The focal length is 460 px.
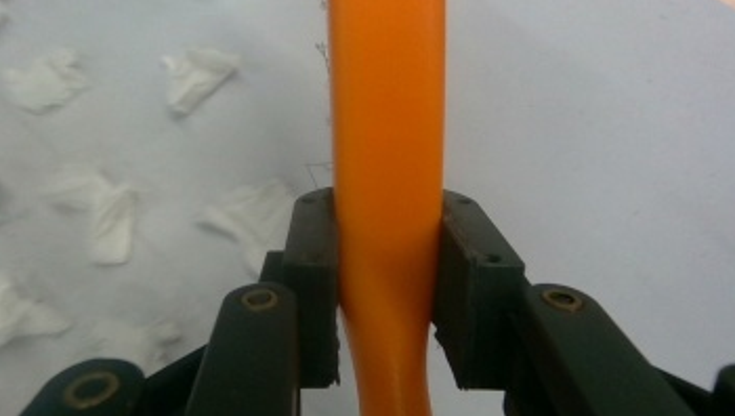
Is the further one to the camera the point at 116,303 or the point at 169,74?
the point at 169,74

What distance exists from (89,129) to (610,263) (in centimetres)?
24.9

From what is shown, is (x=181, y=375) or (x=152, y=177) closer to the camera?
(x=181, y=375)

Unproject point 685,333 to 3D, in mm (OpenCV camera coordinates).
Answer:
(136, 54, 204)

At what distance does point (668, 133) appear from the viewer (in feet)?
0.764

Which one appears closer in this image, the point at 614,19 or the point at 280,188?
the point at 280,188

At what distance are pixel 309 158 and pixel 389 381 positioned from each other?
13.5cm

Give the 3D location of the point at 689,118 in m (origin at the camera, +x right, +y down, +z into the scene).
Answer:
(0.161, -0.045, 0.236)

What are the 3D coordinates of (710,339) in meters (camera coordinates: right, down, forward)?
(0.147, 0.056, 0.204)

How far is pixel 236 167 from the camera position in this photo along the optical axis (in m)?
0.209

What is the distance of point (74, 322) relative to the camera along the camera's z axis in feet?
0.596

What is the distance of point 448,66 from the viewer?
235 mm

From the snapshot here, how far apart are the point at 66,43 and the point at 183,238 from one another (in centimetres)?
12.4

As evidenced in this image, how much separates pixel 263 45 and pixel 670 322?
0.750ft

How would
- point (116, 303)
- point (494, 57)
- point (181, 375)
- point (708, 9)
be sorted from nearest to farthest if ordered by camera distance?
point (181, 375) → point (116, 303) → point (494, 57) → point (708, 9)

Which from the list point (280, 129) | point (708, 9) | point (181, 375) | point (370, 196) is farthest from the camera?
point (708, 9)

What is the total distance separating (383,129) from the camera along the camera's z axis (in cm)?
8.5

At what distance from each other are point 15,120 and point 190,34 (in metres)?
0.093

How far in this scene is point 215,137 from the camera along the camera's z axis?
0.696ft

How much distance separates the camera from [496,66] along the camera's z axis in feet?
0.777

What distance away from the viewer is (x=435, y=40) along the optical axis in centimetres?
8.3

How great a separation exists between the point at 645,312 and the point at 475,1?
6.88 inches

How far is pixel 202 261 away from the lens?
194mm
